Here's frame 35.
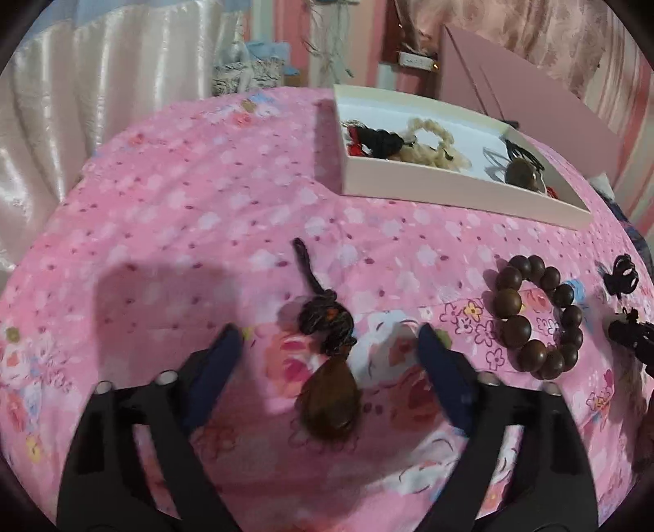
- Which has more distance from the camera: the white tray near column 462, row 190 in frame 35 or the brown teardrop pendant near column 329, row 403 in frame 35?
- When the brown teardrop pendant near column 329, row 403 in frame 35 and the white tray near column 462, row 190 in frame 35 are compared by camera distance, the farther is the white tray.
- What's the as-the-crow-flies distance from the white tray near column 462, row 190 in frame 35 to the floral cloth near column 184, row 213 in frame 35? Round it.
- The distance separating the white tray near column 462, row 190 in frame 35 and the floral cloth near column 184, row 213 in frame 35 is roughly 22 centimeters.
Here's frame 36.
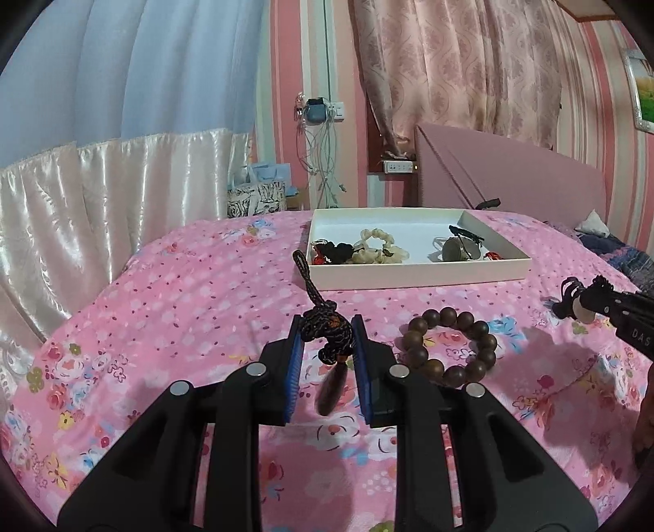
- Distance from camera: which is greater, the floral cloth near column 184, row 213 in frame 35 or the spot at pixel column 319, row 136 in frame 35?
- Seen from the camera, of the floral cloth near column 184, row 213 in frame 35 and the spot at pixel column 319, row 136 in frame 35 the further one is the spot at pixel column 319, row 136 in frame 35.
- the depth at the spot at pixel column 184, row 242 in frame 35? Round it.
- The spot at pixel column 184, row 242 in frame 35 has a depth from the camera of 15 centimeters.
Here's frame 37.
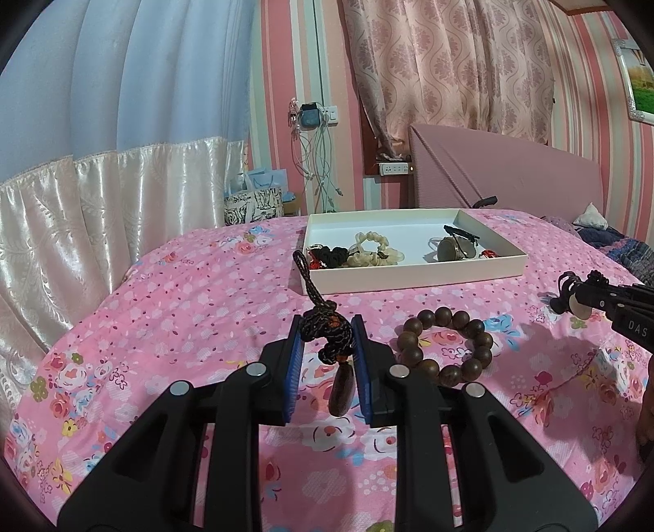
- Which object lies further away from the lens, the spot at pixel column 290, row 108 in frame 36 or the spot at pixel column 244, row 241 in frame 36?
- Between the spot at pixel column 290, row 108 in frame 36 and the spot at pixel column 244, row 241 in frame 36, the object deeper in the scene is the spot at pixel column 290, row 108 in frame 36.
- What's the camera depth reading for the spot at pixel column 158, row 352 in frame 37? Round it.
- The camera depth at the spot at pixel column 158, row 352 in frame 37 is 21 centimeters.
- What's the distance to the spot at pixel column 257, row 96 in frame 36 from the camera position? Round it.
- The spot at pixel column 257, row 96 in frame 36 sits 99 centimeters from the camera.
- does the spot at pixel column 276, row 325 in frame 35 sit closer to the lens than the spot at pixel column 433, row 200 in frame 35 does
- Yes.
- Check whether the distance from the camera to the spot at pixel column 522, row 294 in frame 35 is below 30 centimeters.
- Yes.
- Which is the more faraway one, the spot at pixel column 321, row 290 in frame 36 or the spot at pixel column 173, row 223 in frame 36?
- Of the spot at pixel column 321, row 290 in frame 36 and the spot at pixel column 173, row 223 in frame 36, the camera is farther from the spot at pixel column 173, row 223 in frame 36.
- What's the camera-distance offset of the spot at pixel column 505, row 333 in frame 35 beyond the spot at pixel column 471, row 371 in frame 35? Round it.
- Measured from the camera, the spot at pixel column 505, row 333 in frame 35 sits behind the spot at pixel column 471, row 371 in frame 35 by 4 centimeters.
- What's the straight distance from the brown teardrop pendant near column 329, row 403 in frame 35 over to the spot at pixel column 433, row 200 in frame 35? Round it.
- The 3D distance between the brown teardrop pendant near column 329, row 403 in frame 35 and the spot at pixel column 433, row 200 in frame 35 comes to 17 centimeters.
